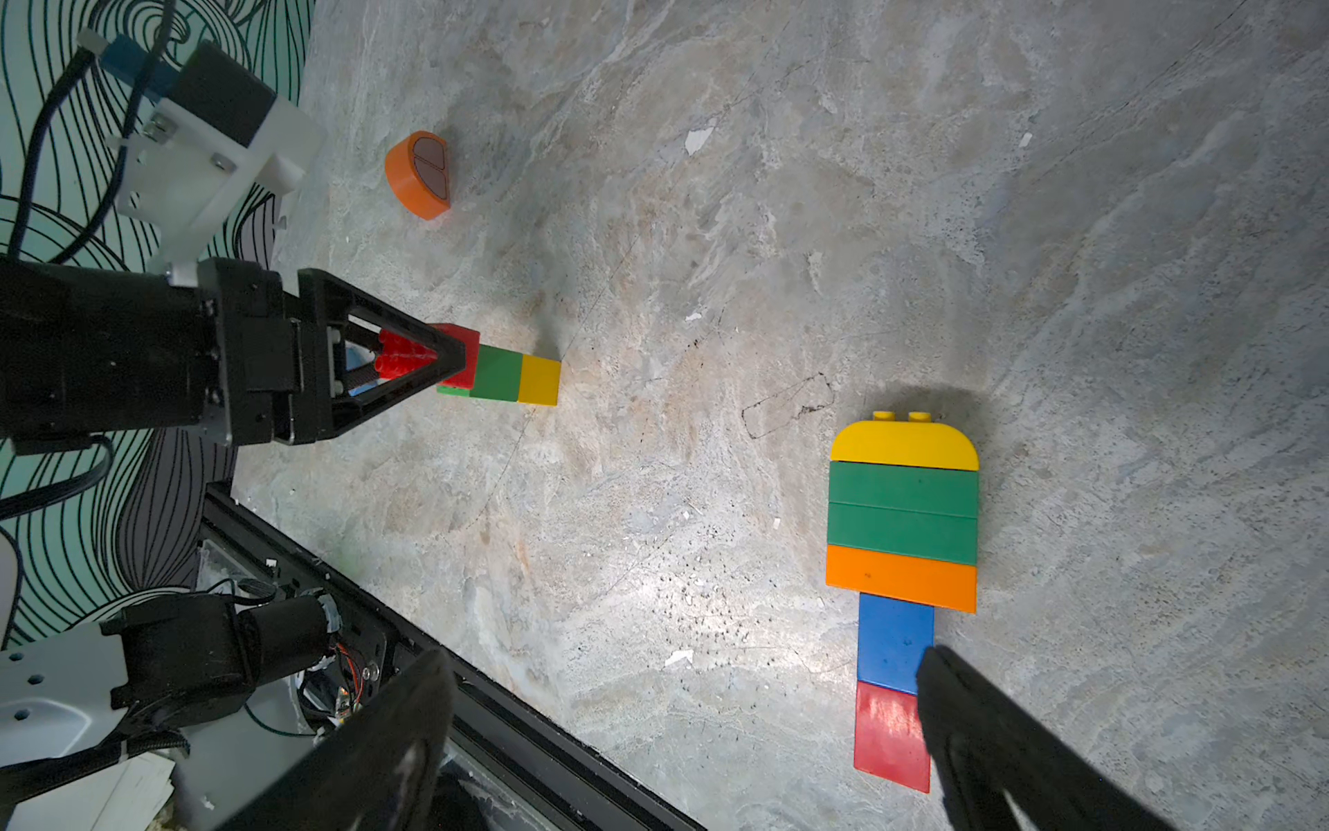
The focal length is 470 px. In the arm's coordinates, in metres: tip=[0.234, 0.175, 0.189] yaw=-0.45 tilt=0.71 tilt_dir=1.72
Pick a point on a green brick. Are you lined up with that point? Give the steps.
Green brick: at (879, 529)
Where the gripper would land if it went straight down: (824, 544)
Offset right in the image: about 0.029 m
Offset up in the image: about 0.013 m
Image right, in the arm's axes = (cos(yaw), sin(yaw)) = (cos(-0.45), sin(-0.45)) = (0.900, -0.435)
Image up, in the arm's axes = (-sin(yaw), cos(yaw)) = (0.435, 0.900)
Move = offset right * image right + offset up * image up = 0.029 * (0.900, -0.435) + 0.013 * (0.435, 0.900) = (0.032, -0.001) m
Target = tip + move = (0.234, 0.175) + (0.032, -0.001) = (0.266, 0.174) m
Distance to move = sqrt(0.032^2 + (-0.001)^2) = 0.032 m
Lined up (within 0.02 m)? 0.032 >= 0.02, so no
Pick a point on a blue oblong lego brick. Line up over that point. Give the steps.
Blue oblong lego brick: at (897, 627)
Where the gripper would land if it went straight down: (824, 544)
Offset right in the image: about 0.036 m
Offset up in the image: about -0.028 m
Image right, in the arm's axes = (cos(yaw), sin(yaw)) = (cos(-0.45), sin(-0.45)) = (0.900, -0.435)
Image up, in the arm's axes = (-sin(yaw), cos(yaw)) = (0.435, 0.900)
Move = offset right * image right + offset up * image up = 0.036 * (0.900, -0.435) + (-0.028) * (0.435, 0.900) = (0.020, -0.041) m
Target = tip + move = (0.234, 0.175) + (0.020, -0.041) = (0.254, 0.134) m
Distance to move = sqrt(0.020^2 + (-0.041)^2) = 0.046 m
Already lined up (within 0.02 m)? 0.046 >= 0.02, so no
